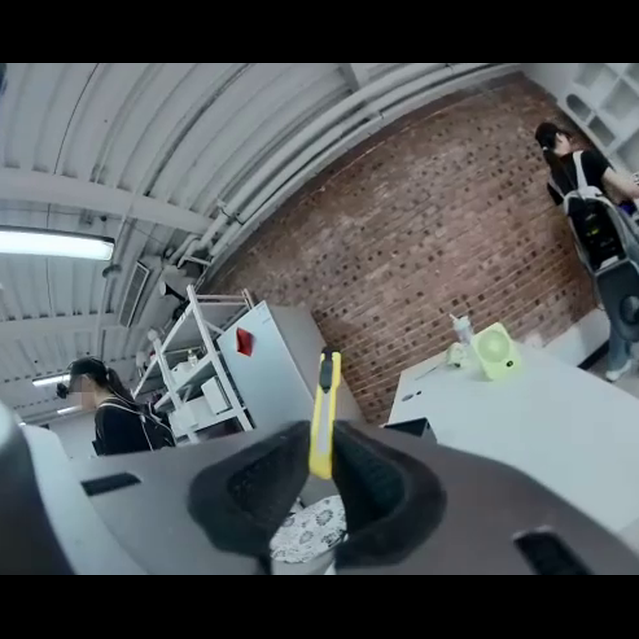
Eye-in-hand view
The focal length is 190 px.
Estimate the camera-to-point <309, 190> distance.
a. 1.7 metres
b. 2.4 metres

a

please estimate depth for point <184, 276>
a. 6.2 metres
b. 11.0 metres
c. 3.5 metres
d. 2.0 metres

d

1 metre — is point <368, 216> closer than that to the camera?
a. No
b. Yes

a

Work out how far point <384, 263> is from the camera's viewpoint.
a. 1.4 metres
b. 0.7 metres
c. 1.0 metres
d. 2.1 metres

a

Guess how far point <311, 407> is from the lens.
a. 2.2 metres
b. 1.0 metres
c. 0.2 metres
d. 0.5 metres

b

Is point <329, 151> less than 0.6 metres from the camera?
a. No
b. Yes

a

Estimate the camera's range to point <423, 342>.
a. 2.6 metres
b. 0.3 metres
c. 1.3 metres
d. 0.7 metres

c

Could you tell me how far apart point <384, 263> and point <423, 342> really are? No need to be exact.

0.7 metres

